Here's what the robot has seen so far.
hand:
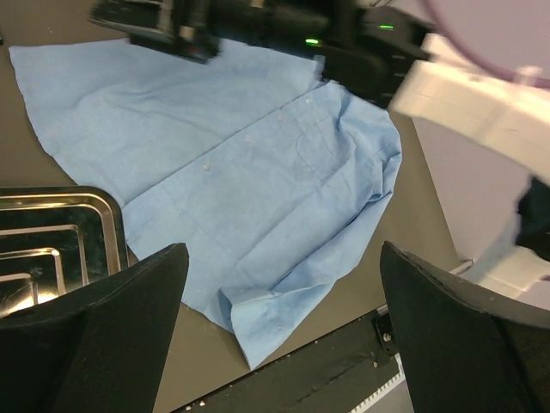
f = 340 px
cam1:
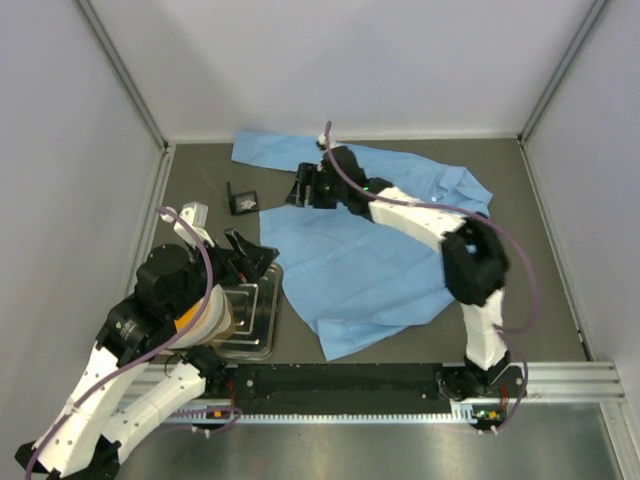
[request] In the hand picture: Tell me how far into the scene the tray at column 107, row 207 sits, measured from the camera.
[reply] I'd say 0.377 meters.
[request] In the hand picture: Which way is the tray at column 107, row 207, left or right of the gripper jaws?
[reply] Going by the photo, left.
